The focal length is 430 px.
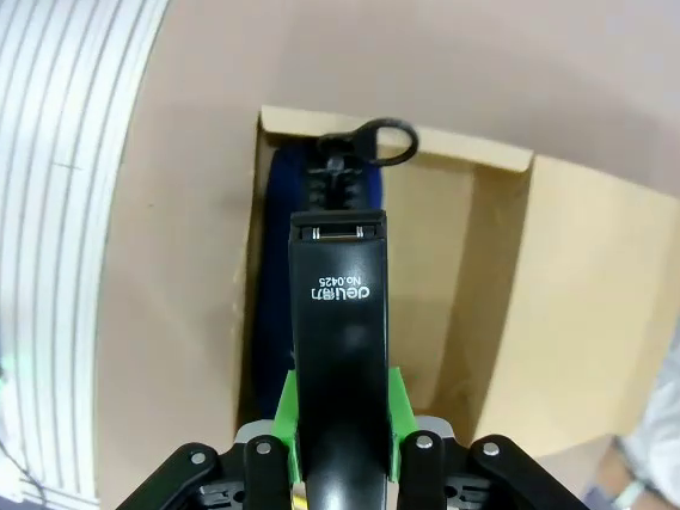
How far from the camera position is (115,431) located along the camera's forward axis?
34.7 centimetres

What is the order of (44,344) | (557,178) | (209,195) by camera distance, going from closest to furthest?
(557,178), (209,195), (44,344)

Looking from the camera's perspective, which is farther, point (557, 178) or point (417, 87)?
point (417, 87)

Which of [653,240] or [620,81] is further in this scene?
[620,81]

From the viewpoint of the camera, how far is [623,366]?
1.072ft

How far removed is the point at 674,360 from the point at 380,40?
526mm

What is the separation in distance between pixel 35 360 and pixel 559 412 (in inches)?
23.47

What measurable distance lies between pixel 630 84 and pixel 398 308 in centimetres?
34.4

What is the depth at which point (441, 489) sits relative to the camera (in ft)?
0.279

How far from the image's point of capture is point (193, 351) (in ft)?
1.131

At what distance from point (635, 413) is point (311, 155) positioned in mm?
396

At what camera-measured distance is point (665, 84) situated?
368mm

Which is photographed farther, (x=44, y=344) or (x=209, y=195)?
(x=44, y=344)

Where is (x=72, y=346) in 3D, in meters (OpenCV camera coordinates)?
(-0.332, 0.111, 0.458)

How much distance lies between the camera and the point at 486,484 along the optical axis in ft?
0.302

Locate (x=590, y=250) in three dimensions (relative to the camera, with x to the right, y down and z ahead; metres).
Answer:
(0.190, -0.005, 0.291)

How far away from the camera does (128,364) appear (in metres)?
0.338

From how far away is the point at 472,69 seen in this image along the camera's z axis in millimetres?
336

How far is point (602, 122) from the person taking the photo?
364 millimetres

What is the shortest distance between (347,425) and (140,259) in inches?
10.41

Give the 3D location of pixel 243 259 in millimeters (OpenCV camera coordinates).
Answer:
(-75, 3, 333)

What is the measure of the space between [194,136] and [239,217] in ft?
0.240

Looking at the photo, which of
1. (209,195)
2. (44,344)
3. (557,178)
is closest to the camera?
(557,178)
